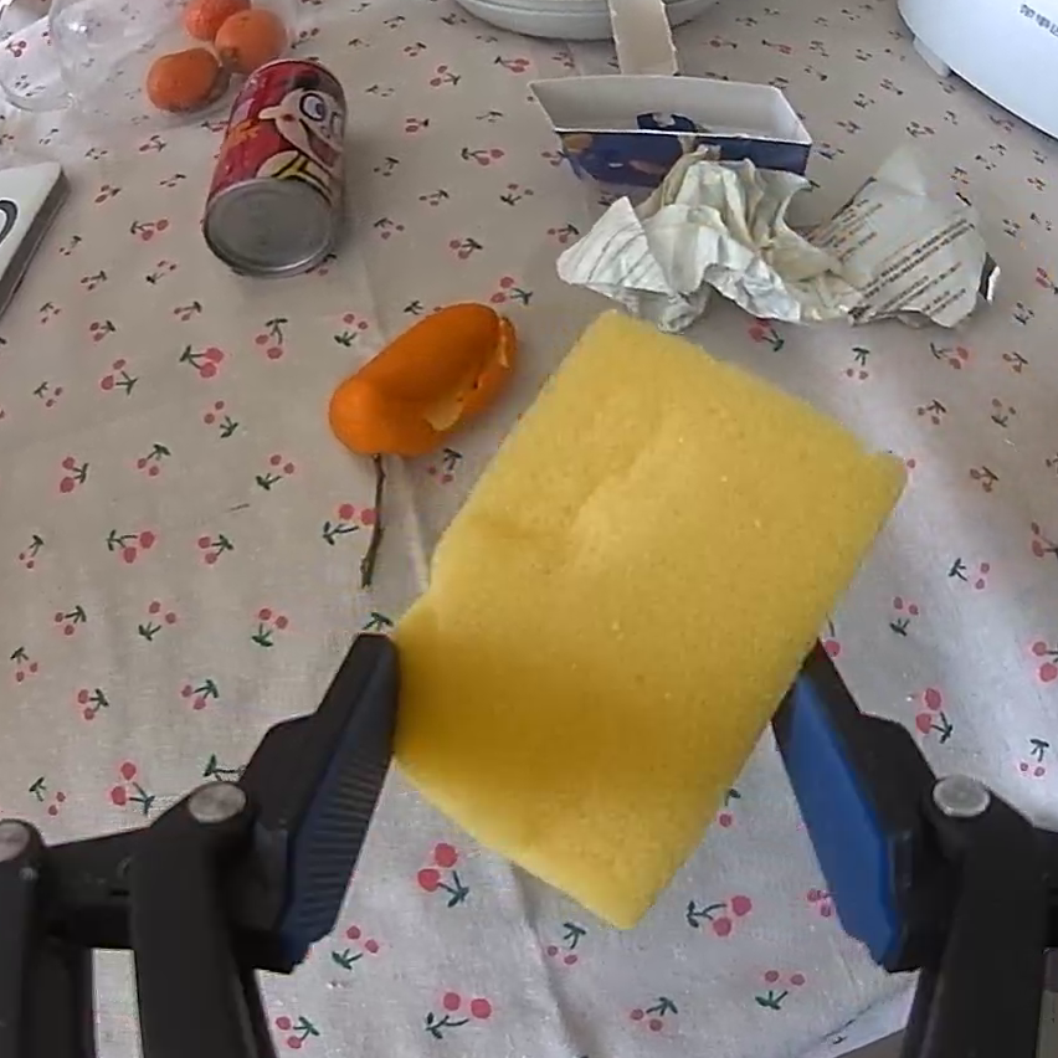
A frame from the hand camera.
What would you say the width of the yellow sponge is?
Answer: 5.7 cm
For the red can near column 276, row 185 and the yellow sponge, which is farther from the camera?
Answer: the red can
